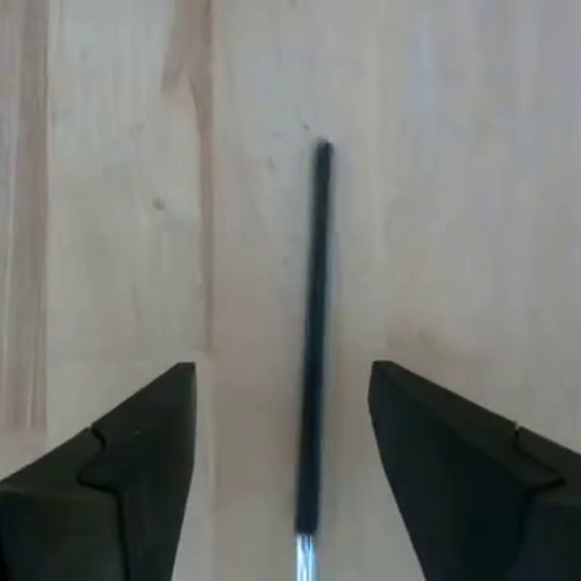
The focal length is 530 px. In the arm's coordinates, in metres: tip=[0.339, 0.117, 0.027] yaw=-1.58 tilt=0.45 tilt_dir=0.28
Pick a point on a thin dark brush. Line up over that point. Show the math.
Thin dark brush: pixel (317, 291)
Where the gripper would land: (286, 371)
Gap right in the picture ≈ 0.008 m
Gap up in the picture ≈ 0.022 m
Picture right, in the arm's axes = (cos(yaw), sin(yaw)) = (cos(-1.58), sin(-1.58)) = (-0.009, -1.000)
Picture up, in the arm's axes = (-sin(yaw), cos(yaw)) = (1.000, -0.009)
Move = gap right × picture right + gap up × picture up = 0.008 × (-0.009, -1.000) + 0.022 × (1.000, -0.009) = (0.022, -0.008) m
Goal = tip + move = (0.339, 0.117) + (0.022, -0.008) = (0.361, 0.109) m
Distance to move = √(0.022² + (-0.008)²) = 0.023 m
Lined up to begin with (within 0.02 m)? 0.023 ≥ 0.02, so no
